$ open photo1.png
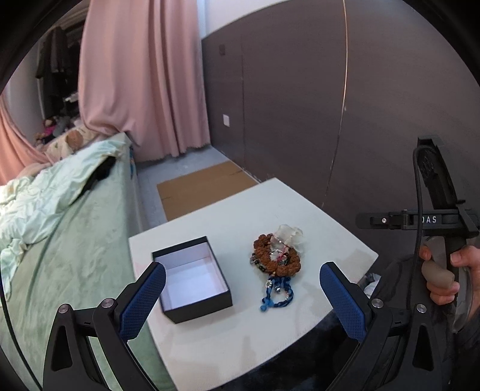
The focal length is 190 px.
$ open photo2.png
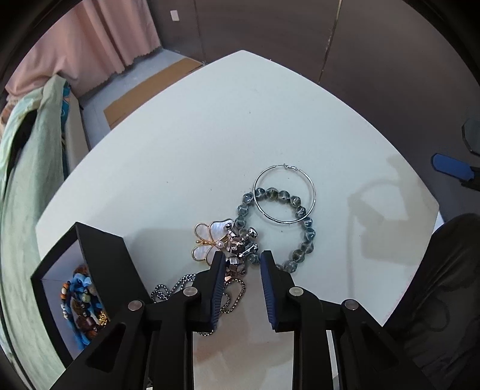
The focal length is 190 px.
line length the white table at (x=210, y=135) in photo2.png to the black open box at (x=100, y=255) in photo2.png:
14 cm
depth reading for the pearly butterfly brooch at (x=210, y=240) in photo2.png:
14 cm
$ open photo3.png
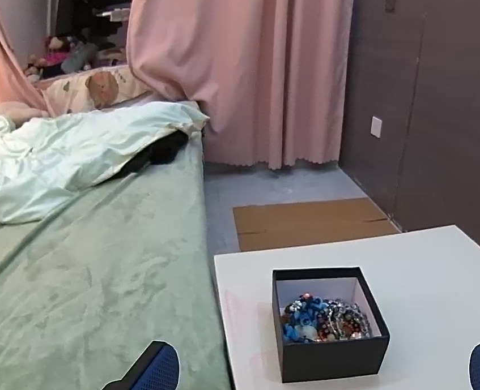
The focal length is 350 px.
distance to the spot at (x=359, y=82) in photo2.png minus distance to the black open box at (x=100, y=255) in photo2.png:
27 cm
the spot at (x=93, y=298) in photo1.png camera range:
26 cm
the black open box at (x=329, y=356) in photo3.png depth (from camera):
30 cm
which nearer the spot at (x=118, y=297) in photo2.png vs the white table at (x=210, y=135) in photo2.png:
The spot at (x=118, y=297) in photo2.png
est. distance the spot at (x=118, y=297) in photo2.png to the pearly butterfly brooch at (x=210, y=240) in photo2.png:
8 cm
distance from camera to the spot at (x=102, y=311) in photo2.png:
11 cm
